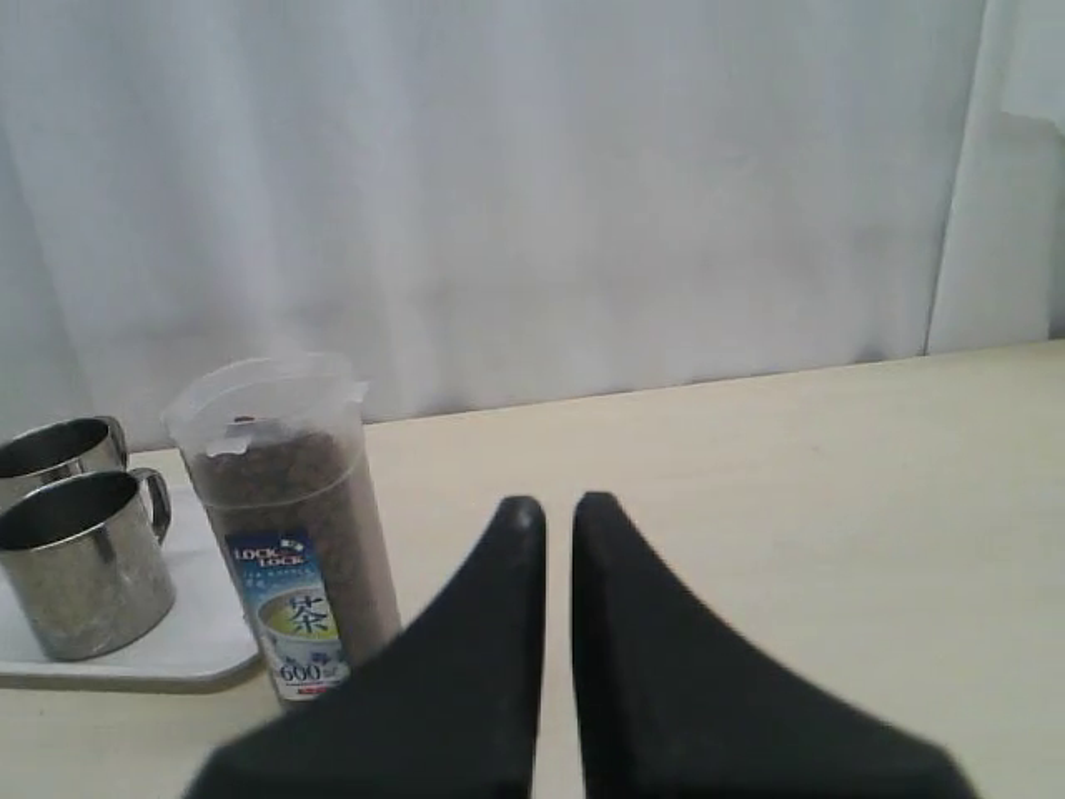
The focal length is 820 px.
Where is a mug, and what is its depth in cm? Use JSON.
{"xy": [84, 540], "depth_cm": 45.6}
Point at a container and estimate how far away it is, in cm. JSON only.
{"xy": [268, 428], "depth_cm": 33.6}
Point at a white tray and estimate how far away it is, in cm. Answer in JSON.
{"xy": [202, 648], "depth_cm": 47.2}
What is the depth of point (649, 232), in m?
0.678
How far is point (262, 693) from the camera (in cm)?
43.8
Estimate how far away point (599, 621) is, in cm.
8.4
